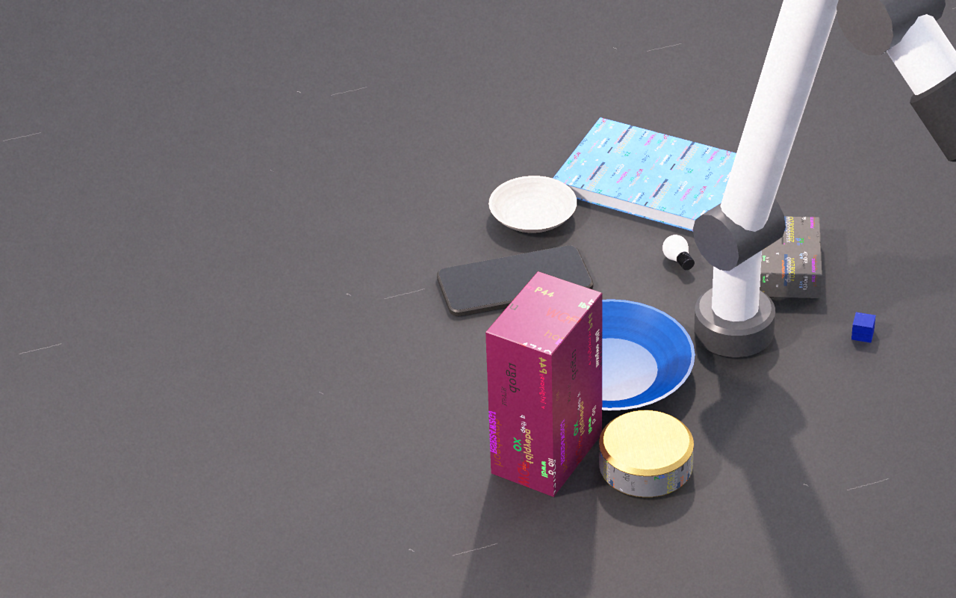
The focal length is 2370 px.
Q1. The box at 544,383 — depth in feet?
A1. About 6.7 feet from the camera.

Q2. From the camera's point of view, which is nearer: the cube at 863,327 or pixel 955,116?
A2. It looks like pixel 955,116 is nearer.

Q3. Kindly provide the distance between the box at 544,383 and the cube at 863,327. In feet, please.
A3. ~1.3 feet

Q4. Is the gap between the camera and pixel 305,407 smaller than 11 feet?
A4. yes

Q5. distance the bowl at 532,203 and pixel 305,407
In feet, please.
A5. 1.2 feet

